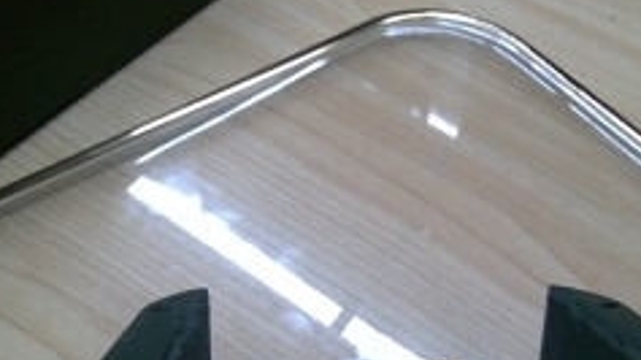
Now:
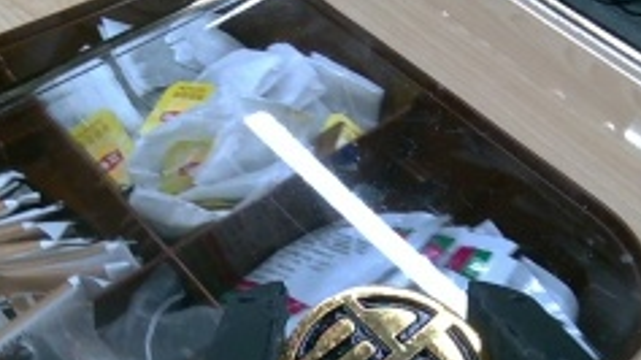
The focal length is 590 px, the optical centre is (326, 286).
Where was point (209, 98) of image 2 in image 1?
out of view
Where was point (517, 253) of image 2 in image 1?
out of view
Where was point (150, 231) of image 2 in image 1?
out of view
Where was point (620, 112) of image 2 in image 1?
out of view
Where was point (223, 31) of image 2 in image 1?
out of view
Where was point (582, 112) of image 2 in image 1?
out of view
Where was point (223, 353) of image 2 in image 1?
on the gripper
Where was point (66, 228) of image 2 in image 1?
out of view
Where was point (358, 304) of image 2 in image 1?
moved
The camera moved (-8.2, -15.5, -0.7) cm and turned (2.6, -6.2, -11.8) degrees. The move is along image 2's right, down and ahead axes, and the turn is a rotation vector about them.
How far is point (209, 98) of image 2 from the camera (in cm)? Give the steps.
In image 1: out of view, so can't triangulate
Depth: about 23.4 cm
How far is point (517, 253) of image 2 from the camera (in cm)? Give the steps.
In image 1: out of view, so can't triangulate
Depth: about 22.1 cm
